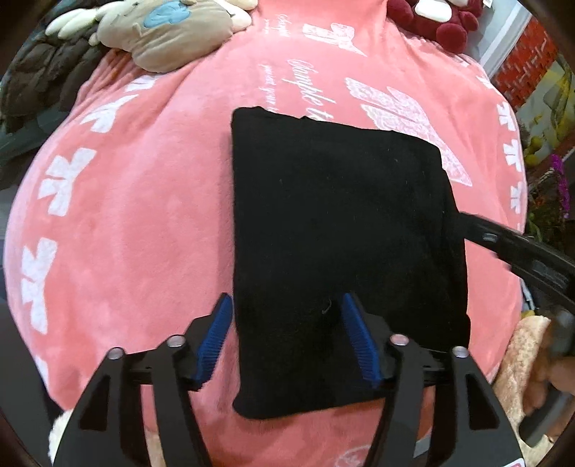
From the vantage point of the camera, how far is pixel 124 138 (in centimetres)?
22.8

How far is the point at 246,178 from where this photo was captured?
16.8cm

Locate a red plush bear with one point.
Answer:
(435, 17)

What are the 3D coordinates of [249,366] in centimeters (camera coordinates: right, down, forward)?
(-2.3, 7.6, 11.8)

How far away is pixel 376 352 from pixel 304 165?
0.143 m

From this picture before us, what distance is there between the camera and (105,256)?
160 millimetres

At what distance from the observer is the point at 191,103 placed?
250 millimetres

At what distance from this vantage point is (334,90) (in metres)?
0.284

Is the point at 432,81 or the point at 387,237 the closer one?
the point at 387,237

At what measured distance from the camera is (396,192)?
0.166 meters

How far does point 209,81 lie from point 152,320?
13.72 inches

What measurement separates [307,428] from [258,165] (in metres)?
0.220

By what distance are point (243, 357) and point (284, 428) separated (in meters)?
0.080

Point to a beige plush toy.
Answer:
[169,32]

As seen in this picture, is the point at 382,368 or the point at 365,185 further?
the point at 365,185

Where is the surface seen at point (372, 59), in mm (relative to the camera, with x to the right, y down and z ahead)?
(289, -624, 527)

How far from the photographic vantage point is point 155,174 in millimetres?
196

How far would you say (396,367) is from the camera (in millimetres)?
60

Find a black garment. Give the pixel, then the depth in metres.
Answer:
(338, 230), 0.150 metres

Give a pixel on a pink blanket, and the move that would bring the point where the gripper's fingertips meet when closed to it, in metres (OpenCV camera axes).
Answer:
[136, 215], offset (-0.146, -0.060, 0.047)

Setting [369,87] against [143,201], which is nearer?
[143,201]
